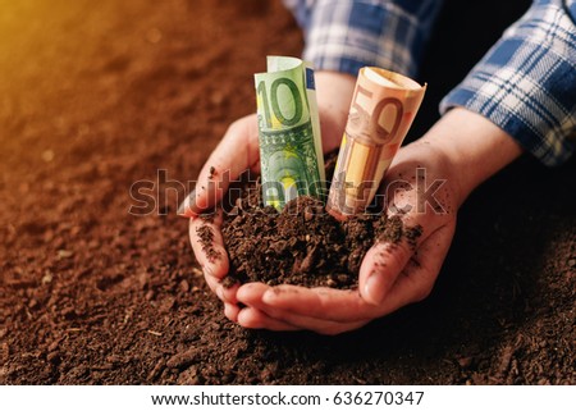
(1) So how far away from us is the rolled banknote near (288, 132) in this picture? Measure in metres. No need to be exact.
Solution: approximately 0.39m
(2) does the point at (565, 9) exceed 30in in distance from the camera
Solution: no
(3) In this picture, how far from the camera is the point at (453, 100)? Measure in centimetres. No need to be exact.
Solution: approximately 43cm
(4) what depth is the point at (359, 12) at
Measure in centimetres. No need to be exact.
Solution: approximately 49cm
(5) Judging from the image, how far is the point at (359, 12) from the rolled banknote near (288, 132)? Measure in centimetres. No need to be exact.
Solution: approximately 13cm
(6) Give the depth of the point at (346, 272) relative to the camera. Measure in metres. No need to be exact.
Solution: approximately 0.38m
